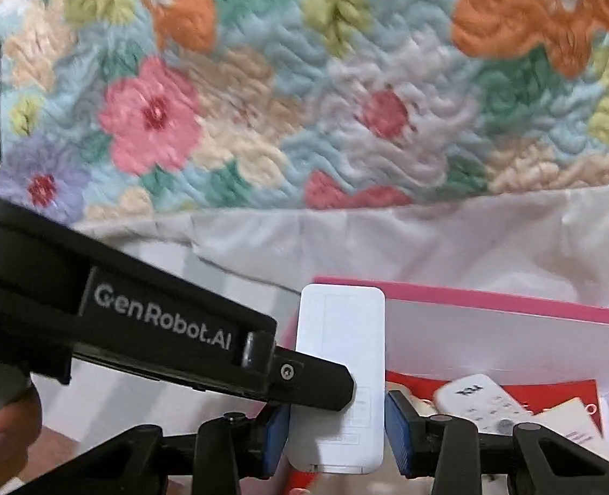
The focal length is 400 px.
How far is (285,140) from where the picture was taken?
377 millimetres

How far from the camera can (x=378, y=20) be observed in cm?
24.8

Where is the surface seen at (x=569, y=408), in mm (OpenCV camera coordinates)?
(210, 120, 248)

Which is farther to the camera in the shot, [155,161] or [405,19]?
[155,161]

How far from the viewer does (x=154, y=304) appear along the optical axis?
0.068 m

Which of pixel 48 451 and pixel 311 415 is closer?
pixel 311 415

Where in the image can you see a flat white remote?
(340, 358)

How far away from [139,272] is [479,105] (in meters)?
0.270

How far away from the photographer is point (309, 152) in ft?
1.205

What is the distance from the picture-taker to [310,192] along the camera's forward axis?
0.389 metres

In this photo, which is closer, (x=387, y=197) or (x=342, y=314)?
(x=342, y=314)

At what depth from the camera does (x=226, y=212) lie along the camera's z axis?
0.448 metres

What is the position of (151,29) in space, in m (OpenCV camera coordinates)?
(-0.184, -0.266, 0.407)

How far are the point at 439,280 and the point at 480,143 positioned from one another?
5.84 inches

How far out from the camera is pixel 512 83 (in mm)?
240

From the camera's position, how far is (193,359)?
0.239ft

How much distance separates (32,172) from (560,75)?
23.54 inches

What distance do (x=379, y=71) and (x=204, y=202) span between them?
259 millimetres
